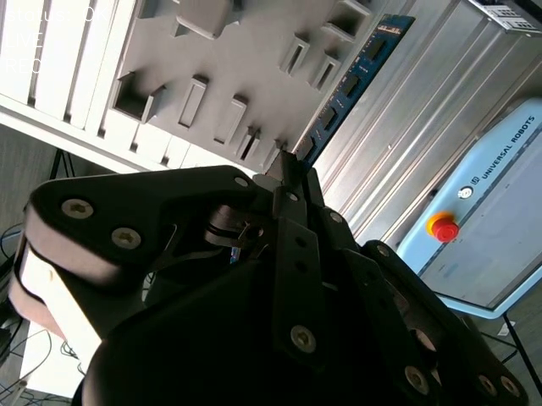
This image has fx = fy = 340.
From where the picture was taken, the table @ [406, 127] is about 39.7 cm away.
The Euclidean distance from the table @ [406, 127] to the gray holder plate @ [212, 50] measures 23.7 cm.
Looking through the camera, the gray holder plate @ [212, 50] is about 34.5 cm away.
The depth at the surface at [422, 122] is 39.4 cm.
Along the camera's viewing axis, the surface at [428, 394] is 6.7 cm out.
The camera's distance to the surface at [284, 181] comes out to 14.2 cm.
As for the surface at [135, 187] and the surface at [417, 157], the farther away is the surface at [417, 157].
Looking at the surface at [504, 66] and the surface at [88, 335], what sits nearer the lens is the surface at [88, 335].
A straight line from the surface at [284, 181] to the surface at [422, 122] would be 31.7 cm long.
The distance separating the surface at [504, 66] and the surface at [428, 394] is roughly 41.5 cm.
